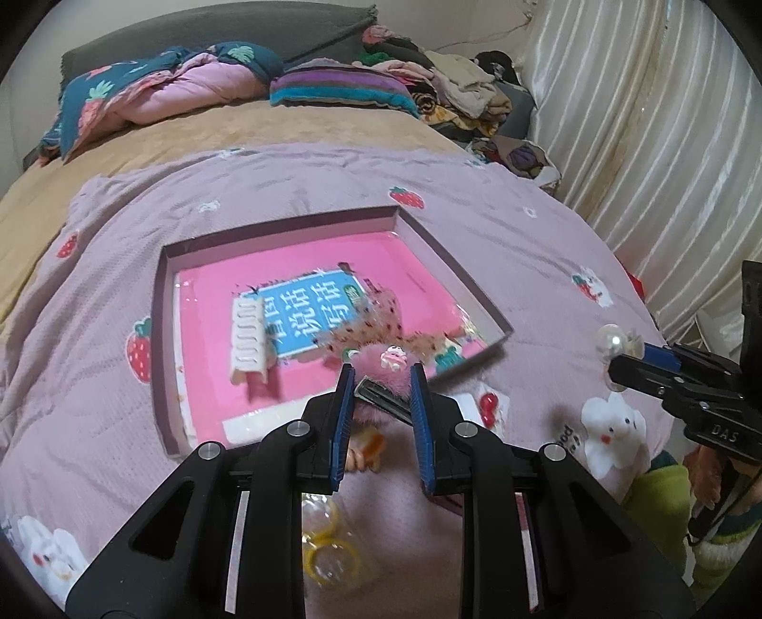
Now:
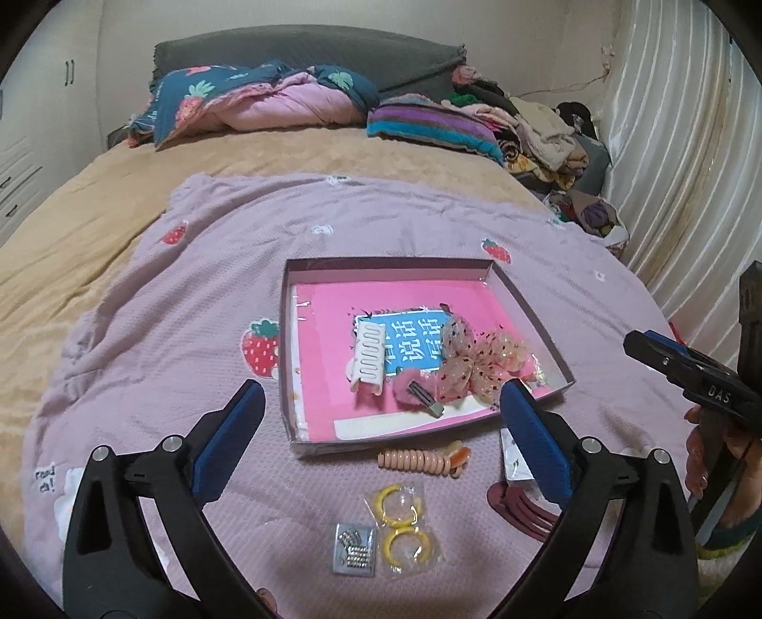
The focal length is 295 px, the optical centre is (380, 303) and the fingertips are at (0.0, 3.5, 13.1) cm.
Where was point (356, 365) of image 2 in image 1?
[233, 352]
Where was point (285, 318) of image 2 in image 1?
[161, 312]
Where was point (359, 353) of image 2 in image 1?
[235, 336]
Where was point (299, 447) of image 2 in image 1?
[180, 459]
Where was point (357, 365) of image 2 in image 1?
[234, 352]
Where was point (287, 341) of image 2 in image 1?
[166, 336]
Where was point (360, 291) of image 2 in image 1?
[247, 265]
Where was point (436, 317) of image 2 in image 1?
[333, 279]
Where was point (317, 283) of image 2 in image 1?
[201, 265]
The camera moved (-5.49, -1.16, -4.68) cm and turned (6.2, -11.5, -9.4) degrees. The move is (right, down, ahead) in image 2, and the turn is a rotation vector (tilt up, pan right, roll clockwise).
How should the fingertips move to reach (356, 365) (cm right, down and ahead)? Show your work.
Same point in image 1: (233, 352)
Lens distortion: too large to triangulate
Depth ≈ 25.3 cm
Right of the camera = (x − centre x) × depth ÷ focal length = (356 − 380) × 25.3 ÷ 295 = -2.1 cm
Down from the camera = (y − centre y) × depth ÷ focal length = (365 − 303) × 25.3 ÷ 295 = 5.3 cm
From the fingertips = (right, down, depth) − fingertips = (-2.1, 5.3, 25.3) − (0.0, 3.5, 13.1) = (-2.1, 1.8, 12.2) cm
Would closing now pinch that exact spot? no
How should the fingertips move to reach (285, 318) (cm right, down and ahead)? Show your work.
Same point in image 1: (161, 312)
Lens distortion: too large to triangulate
Depth ≈ 29.4 cm
Right of the camera ≈ -9.9 cm
Down from the camera ≈ 1.5 cm
From the fingertips = (right, down, depth) − fingertips = (-9.9, 1.5, 29.4) − (0.0, 3.5, 13.1) = (-9.9, -2.0, 16.3) cm
Would closing now pinch that exact spot? no
